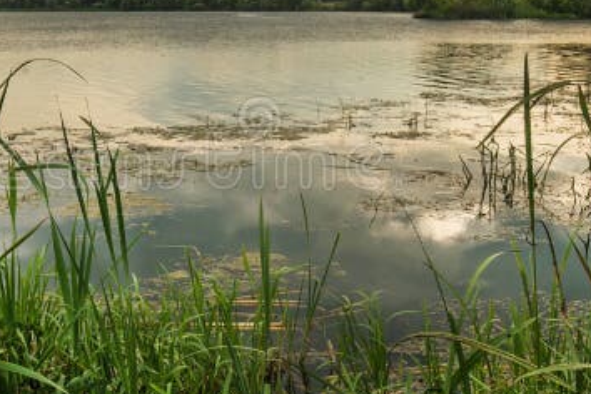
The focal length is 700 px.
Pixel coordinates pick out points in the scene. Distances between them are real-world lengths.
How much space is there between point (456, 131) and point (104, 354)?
9.23 m

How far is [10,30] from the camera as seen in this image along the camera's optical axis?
132 ft

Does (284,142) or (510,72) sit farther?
(510,72)

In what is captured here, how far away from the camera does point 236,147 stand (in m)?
8.97

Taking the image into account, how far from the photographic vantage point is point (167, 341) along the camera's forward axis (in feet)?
9.48

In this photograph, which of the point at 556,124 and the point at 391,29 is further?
the point at 391,29

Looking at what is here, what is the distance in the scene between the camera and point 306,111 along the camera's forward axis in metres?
12.0

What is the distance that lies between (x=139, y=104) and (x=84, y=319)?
431 inches

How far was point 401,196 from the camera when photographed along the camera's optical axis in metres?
7.20

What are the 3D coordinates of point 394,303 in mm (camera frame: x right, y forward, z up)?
(604, 4793, -669)

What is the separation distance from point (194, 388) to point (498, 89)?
1361 cm

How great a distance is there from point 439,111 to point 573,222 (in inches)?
230

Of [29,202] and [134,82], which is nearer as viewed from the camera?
[29,202]

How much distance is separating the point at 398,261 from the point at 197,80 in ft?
38.2

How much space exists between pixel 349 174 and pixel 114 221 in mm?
3235

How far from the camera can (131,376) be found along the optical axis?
5.81 ft

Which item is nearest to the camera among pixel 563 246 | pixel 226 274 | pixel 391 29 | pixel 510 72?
pixel 226 274

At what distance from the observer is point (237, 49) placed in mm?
26246

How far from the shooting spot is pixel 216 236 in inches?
221

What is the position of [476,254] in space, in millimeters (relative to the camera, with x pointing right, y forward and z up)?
(1331, 5774, -419)

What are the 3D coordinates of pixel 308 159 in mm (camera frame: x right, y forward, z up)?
(116, 8530, 462)

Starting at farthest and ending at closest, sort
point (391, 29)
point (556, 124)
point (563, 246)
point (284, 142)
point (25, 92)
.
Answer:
point (391, 29)
point (25, 92)
point (556, 124)
point (284, 142)
point (563, 246)

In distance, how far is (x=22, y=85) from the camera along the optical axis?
51.0 feet
